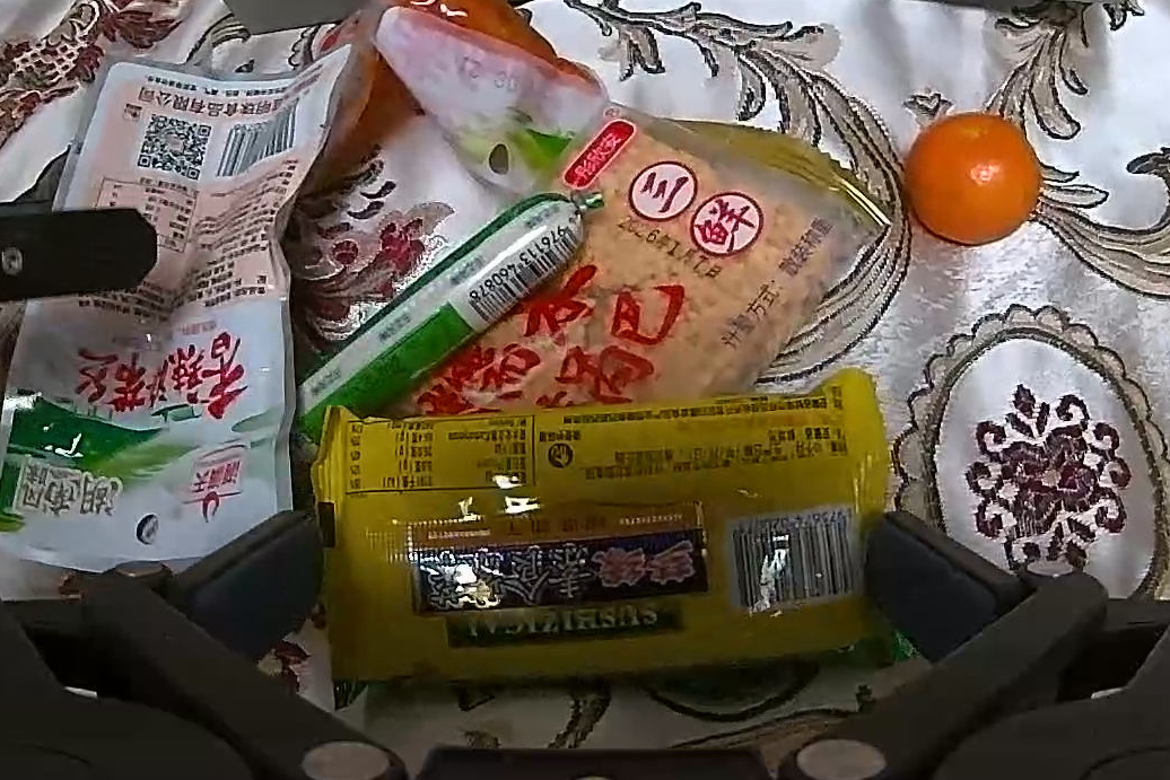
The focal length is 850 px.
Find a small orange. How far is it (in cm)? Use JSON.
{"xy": [974, 177], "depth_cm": 18.4}
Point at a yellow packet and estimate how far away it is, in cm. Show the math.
Position in the image: (597, 499)
Edge pixels: (596, 408), (617, 676)
Size in pixels = sqrt((617 - 596)^2 + (676 - 408)^2) = 269 px
Actual size ≈ 4.9 cm
Depth = focal length * actual size / size in pixels = 850 * 4.9 / 269 = 15.5 cm
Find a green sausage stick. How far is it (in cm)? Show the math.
Position in the image: (448, 307)
Edge pixels: (300, 423), (584, 200)
Size in pixels = sqrt((584 - 300)^2 + (423 - 200)^2) = 361 px
Actual size ≈ 8.5 cm
Depth = focal length * actual size / size in pixels = 850 * 8.5 / 361 = 20.0 cm
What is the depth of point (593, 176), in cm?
20.6
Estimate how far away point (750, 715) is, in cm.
13.8
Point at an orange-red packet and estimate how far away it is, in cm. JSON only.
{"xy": [643, 285], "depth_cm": 18.8}
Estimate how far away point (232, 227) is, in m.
0.218
